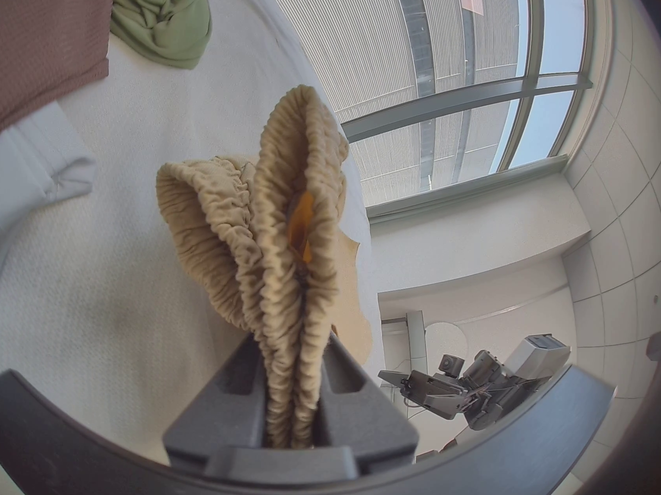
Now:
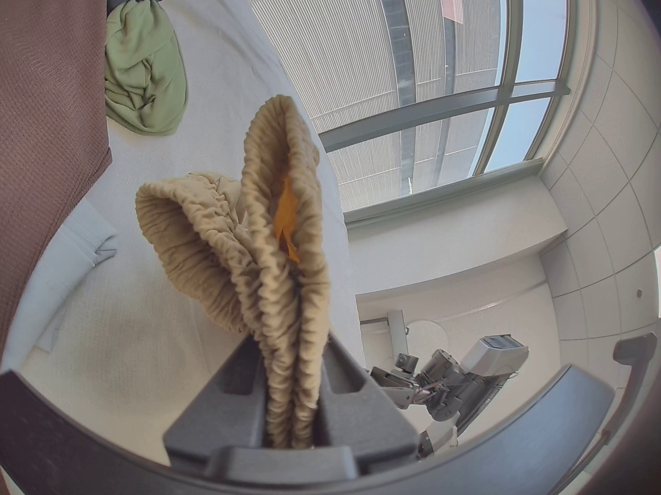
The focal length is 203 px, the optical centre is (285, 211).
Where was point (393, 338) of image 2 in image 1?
[412, 340]
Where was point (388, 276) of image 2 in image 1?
[408, 275]
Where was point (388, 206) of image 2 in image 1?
[408, 203]
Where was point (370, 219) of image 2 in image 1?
[390, 216]
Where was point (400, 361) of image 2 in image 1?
[444, 364]
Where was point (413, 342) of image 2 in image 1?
[432, 344]
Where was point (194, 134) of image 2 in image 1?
[216, 78]
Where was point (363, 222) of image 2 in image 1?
[384, 218]
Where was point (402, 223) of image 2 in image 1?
[423, 220]
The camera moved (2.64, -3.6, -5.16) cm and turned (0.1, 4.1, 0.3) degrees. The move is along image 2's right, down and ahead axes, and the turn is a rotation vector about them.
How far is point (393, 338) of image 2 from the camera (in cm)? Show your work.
Same point in image 1: (412, 340)
Lens distortion: too large to triangulate
Estimated depth: about 193.4 cm
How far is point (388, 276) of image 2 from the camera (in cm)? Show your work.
Same point in image 1: (408, 275)
Lens distortion: too large to triangulate
Estimated depth: about 186.8 cm
